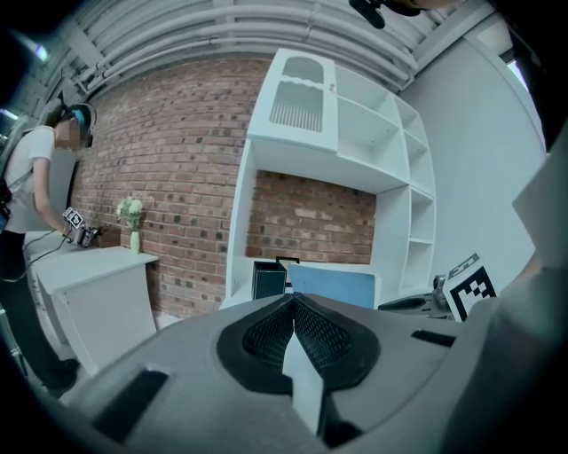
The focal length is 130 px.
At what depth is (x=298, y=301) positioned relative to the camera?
0.096 m

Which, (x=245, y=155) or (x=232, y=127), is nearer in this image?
(x=245, y=155)

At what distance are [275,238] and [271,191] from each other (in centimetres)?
24.2

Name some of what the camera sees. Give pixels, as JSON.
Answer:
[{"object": "blue cover", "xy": [330, 288]}]

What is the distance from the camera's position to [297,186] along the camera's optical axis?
69.2 cm

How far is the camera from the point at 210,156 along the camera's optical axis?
624 millimetres

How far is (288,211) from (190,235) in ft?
1.750

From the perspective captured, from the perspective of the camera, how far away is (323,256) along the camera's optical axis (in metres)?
0.714

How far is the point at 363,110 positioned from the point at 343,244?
69.5 centimetres

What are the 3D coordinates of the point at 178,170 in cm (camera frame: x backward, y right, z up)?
(-59.6, -60.2, 31.1)

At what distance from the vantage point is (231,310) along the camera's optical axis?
0.258 feet

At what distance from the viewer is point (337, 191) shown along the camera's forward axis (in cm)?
72.6

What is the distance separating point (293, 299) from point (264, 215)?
0.591 m

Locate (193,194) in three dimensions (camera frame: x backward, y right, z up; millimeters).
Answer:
(-613, -495, 168)

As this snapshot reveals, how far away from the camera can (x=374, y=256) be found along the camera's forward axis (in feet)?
2.143

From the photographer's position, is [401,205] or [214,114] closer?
[401,205]

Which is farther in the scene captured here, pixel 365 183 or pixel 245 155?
pixel 365 183

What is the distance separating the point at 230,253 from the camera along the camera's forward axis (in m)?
0.359
